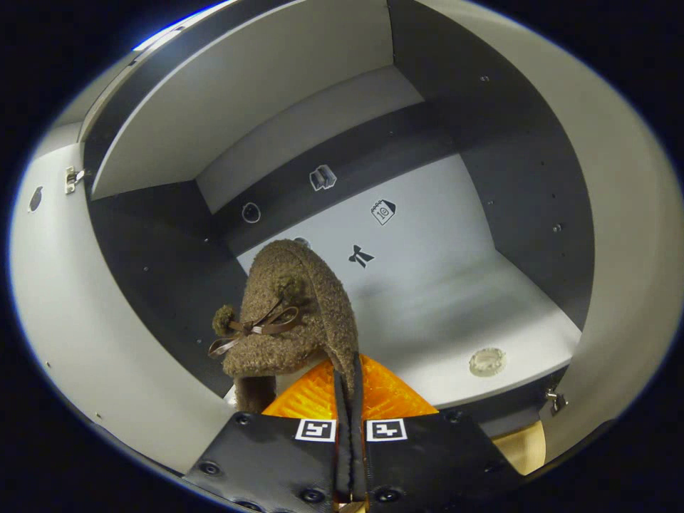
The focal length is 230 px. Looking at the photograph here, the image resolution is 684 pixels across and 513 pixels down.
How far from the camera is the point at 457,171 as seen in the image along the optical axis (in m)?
0.334

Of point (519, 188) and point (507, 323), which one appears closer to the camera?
point (519, 188)

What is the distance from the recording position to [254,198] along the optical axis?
17.14 inches

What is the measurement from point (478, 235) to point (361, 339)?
0.300 meters

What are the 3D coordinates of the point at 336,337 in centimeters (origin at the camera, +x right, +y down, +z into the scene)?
(-0.3, 5.1, 11.9)

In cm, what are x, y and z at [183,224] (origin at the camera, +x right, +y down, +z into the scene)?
(-32.7, -7.6, 38.3)

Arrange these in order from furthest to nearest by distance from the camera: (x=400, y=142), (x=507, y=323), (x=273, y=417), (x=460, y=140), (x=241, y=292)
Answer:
(x=241, y=292)
(x=400, y=142)
(x=460, y=140)
(x=507, y=323)
(x=273, y=417)

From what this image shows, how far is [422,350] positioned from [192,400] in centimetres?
34.9

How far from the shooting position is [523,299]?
0.725 feet

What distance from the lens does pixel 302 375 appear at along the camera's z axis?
0.113 metres

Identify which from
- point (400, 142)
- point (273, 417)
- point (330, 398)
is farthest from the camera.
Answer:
point (400, 142)

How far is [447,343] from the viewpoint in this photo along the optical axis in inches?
9.34

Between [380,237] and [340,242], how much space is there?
76 millimetres

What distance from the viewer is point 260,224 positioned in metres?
0.458

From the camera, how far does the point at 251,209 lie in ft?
1.466

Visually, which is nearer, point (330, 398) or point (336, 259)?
point (330, 398)

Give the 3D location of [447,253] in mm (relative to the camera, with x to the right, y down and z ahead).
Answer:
(199, -8, 401)

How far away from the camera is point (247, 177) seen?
41.8 centimetres

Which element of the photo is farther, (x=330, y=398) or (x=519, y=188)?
(x=519, y=188)

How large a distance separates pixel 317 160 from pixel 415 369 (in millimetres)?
400

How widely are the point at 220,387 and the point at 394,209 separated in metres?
0.470

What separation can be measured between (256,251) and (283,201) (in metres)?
0.144

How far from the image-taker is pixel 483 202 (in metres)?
0.326
